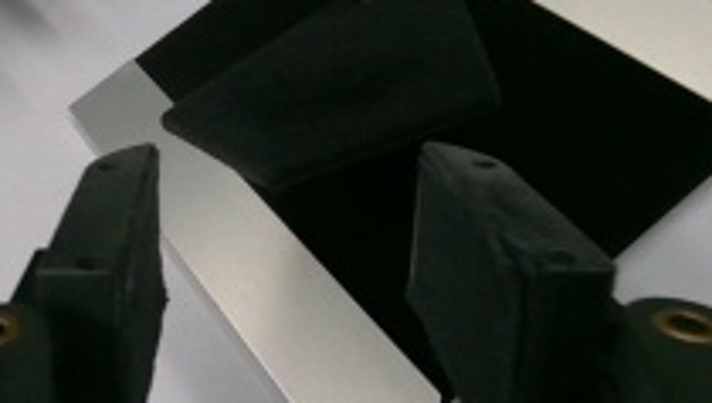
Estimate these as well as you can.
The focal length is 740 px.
In camera coordinates, the point at (642, 82) has a depth of 213mm.
In this image, the depth of the point at (615, 231) is roughly 194mm.
From the look of it, the point at (337, 225) is 208mm from the camera.
The point at (249, 49) lies at roughly 246mm from the camera.
